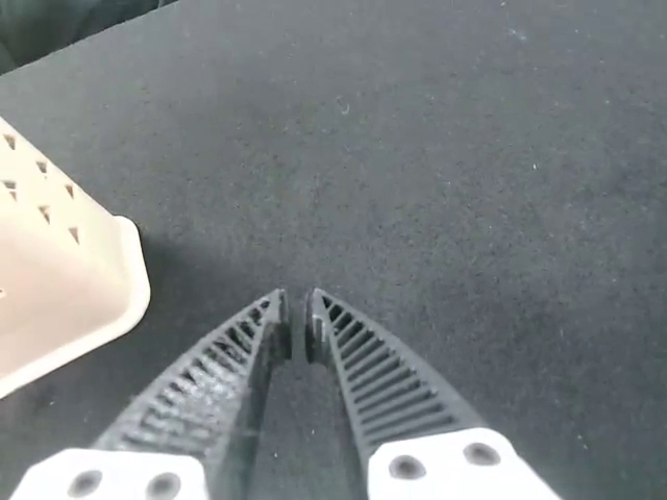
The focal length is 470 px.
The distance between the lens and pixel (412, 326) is 17.9 centimeters.
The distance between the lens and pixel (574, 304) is 16.7 centimeters.
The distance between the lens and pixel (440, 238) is 19.3 centimeters.
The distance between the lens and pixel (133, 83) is 30.1 centimeters.
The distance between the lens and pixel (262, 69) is 27.5 centimeters.
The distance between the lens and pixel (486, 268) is 18.2 centimeters.
